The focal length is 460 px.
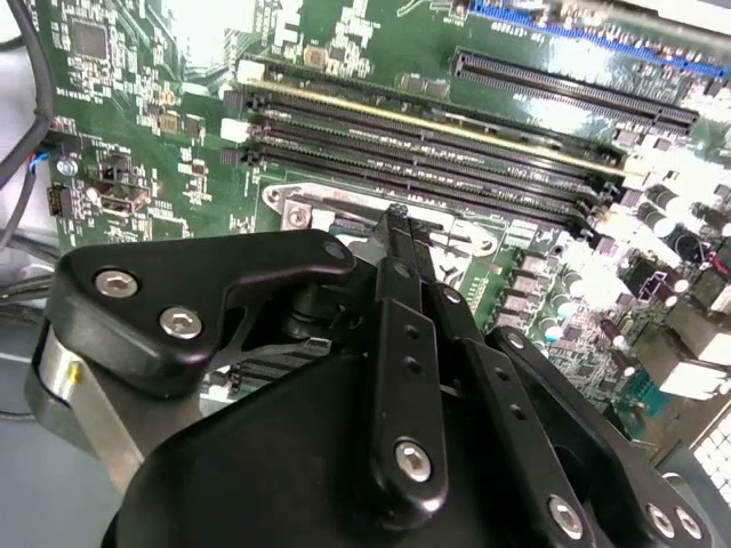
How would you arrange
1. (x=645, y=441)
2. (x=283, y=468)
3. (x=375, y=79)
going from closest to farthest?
(x=283, y=468) → (x=375, y=79) → (x=645, y=441)

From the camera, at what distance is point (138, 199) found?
0.189 metres

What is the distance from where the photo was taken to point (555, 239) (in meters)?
0.197

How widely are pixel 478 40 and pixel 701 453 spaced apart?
203 millimetres

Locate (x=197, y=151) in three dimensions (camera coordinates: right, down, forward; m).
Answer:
(-0.068, -0.049, 0.184)

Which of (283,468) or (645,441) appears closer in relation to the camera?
(283,468)

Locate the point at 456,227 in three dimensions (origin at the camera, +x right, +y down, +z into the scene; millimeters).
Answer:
(39, -19, 193)

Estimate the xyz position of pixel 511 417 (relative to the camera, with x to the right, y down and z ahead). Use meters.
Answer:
(0.026, 0.026, 0.080)

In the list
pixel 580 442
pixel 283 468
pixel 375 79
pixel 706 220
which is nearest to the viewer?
pixel 283 468

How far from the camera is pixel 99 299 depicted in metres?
0.068

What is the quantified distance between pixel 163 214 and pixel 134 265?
0.133 metres

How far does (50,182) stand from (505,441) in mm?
211

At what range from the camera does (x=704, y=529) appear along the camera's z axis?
0.080 metres

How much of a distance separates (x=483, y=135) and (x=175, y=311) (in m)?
0.132

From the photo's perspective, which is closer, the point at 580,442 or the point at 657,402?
the point at 580,442

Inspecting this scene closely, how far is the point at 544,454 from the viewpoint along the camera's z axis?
7.5 cm

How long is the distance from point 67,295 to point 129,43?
137 millimetres

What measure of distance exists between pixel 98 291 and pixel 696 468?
0.248m

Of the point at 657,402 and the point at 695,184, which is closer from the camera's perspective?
the point at 695,184

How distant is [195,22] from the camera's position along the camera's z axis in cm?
16.0

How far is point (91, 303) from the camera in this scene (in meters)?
0.067

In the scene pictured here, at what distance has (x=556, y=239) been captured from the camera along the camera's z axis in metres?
0.197

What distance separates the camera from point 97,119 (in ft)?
0.589
